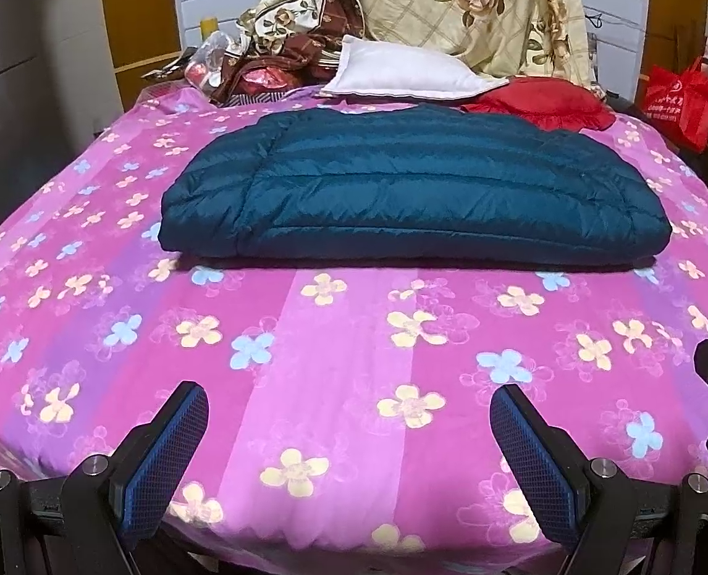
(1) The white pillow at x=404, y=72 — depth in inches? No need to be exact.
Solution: approx. 30 inches
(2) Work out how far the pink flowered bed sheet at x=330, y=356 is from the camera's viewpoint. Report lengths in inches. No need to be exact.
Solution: approx. 11 inches
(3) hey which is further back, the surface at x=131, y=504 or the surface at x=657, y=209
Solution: the surface at x=657, y=209
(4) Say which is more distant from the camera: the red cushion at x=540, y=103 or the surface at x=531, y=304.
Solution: the red cushion at x=540, y=103
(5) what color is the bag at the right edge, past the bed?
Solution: The bag is red.
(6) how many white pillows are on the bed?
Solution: just one
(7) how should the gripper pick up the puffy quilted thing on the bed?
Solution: pinch a fold of fabric, lift slowly
